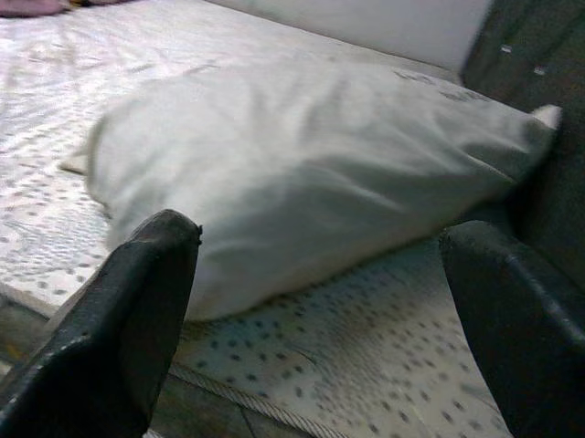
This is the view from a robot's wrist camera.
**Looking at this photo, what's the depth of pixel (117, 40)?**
About 893 mm.

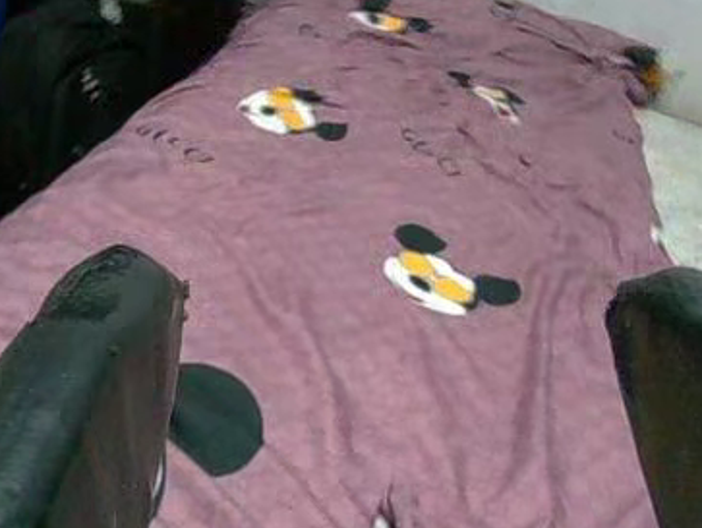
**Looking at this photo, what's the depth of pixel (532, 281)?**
About 772 mm.

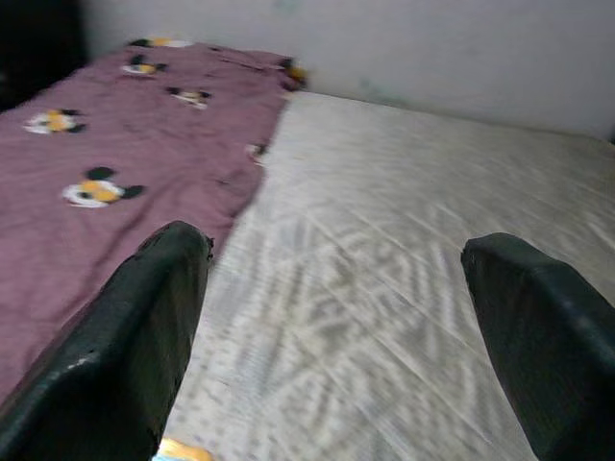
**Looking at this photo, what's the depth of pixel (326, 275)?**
About 625 mm.

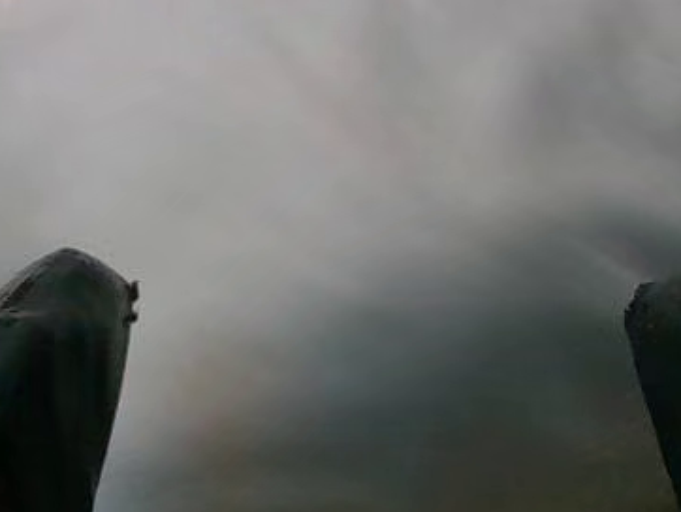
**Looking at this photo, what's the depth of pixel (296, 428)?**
About 138 mm.

